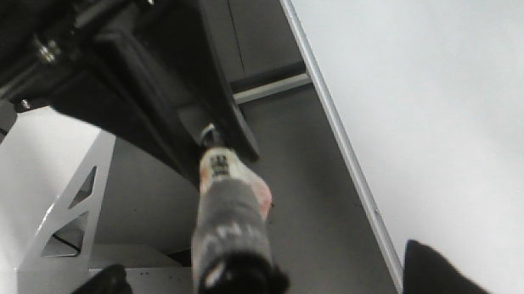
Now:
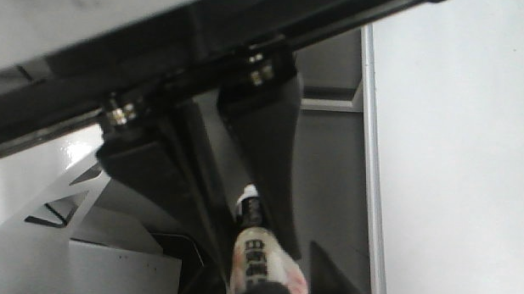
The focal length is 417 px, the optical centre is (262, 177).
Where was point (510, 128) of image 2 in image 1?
[418, 15]
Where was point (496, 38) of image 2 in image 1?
out of view
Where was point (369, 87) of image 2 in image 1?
[301, 37]
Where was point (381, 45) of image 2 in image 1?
out of view
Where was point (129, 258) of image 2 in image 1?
[150, 274]
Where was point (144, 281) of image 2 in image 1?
[172, 292]
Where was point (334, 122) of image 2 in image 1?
[297, 97]
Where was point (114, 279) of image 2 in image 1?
out of view
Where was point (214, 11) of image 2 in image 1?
out of view
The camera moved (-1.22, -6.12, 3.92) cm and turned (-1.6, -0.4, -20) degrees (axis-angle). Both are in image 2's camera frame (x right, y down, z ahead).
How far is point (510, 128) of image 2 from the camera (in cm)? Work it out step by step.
In image 1: (418, 15)
Lens distortion: small
With the camera's turn undone = (418, 15) rotated by (1.6, 0.4, 20) degrees = (471, 66)
Parallax in y = 66 - 128 = -62 px
Pixels from centre = 66 - 177 = -111 px
Depth = (focal length × move down - pixels from centre × move ahead) / parallax = (417 × (-6.12) - (-111) × 3.92) / (-62) = (-2552.04 - (-435.12)) / (-62) = -2116.92 / (-62) = 34.1 cm
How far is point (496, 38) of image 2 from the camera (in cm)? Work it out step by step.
In image 1: out of view, so can't triangulate
Depth by eye ≈ 37.1 cm
